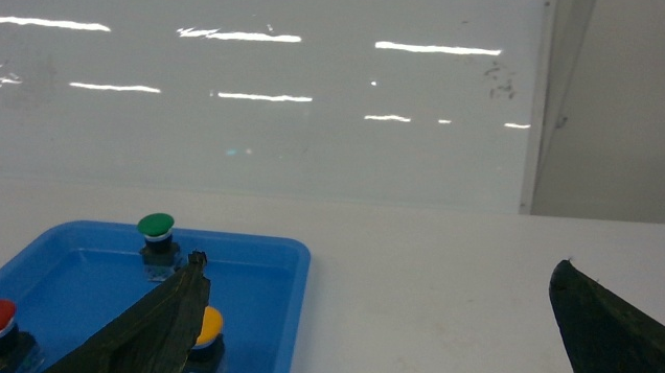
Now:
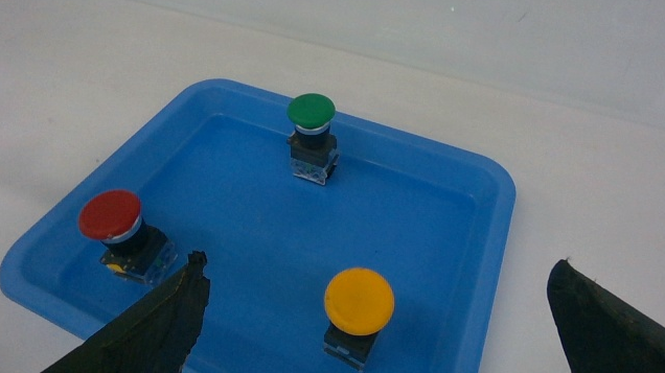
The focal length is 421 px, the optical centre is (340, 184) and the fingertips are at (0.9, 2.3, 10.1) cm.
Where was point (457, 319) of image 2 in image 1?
[277, 342]
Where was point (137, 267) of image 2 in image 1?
[8, 366]
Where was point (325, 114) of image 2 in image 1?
[167, 224]
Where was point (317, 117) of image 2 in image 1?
[161, 227]
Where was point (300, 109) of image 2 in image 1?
[147, 223]
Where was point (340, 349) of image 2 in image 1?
out of view
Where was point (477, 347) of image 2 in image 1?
[289, 352]
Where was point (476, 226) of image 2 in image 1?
[289, 284]
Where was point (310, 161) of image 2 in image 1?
[159, 264]
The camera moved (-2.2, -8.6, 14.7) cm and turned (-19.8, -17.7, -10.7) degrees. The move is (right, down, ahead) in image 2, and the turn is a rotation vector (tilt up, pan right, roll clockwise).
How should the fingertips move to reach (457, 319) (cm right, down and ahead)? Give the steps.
In image 1: (277, 342)
Lens distortion: small
Without the rotation = (277, 342) rotated by (19.8, 17.7, 10.7) degrees = (395, 188)
Shift in y = 188 - 319 = -131 px
Pixels from centre = 188 - 184 = 4 px
Depth = (focal length * move down - pixels from centre * move ahead) / shift = (421 * (-8.6) - 4 * 14.7) / (-131) = (-3620.6 - 58.8) / (-131) = -3679.4 / (-131) = 28.1 cm
Right of the camera = (x - centre x) * depth / focal length = (457 - 340) * 28.1 / 421 = 7.8 cm
Down from the camera = (y - centre y) * depth / focal length = (319 - 184) * 28.1 / 421 = 9.0 cm
Offset = (right, down, depth) - fingertips = (7.8, 9.0, 28.1) - (0.9, 2.3, 10.1) = (6.9, 6.7, 18.0) cm
Between the fingers? no
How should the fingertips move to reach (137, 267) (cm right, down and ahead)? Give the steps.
In image 1: (8, 366)
Lens distortion: small
Without the rotation = (8, 366) rotated by (19.8, 17.7, 10.7) degrees = (184, 155)
Shift in y = 155 - 267 = -112 px
Pixels from centre = 155 - 184 = -29 px
Depth = (focal length * move down - pixels from centre * move ahead) / shift = (421 * (-8.6) - (-29) * 14.7) / (-112) = (-3620.6 - (-426.3)) / (-112) = -3194.3 / (-112) = 28.5 cm
Right of the camera = (x - centre x) * depth / focal length = (137 - 340) * 28.5 / 421 = -13.7 cm
Down from the camera = (y - centre y) * depth / focal length = (267 - 184) * 28.5 / 421 = 5.6 cm
Offset = (right, down, depth) - fingertips = (-13.7, 5.6, 28.5) - (0.9, 2.3, 10.1) = (-14.6, 3.3, 18.4) cm
Between the fingers? no
